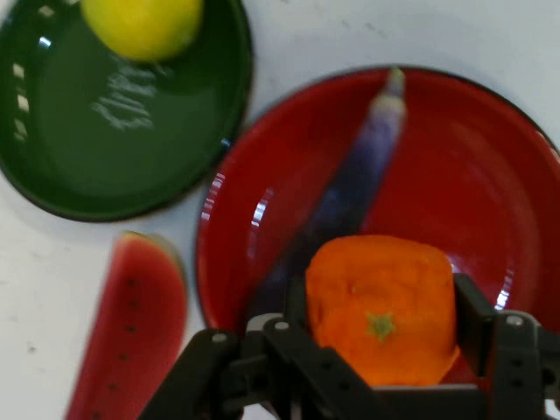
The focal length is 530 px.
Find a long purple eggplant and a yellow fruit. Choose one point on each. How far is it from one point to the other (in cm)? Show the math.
Long purple eggplant: at (348, 196), depth ≈ 33.7 cm
Yellow fruit: at (141, 30), depth ≈ 35.9 cm
Gap in the image plane ≈ 17.7 cm
Depth gap = 35.9 - 33.7 = 2.2 cm
Total distance = √(gap in the image plane² + depth gap²) = √(17.7² + 2.2²) = 17.8 cm
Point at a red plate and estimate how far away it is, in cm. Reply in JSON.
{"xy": [471, 188], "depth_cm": 36.2}
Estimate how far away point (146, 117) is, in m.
0.415
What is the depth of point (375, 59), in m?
0.387
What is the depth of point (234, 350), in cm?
13.1
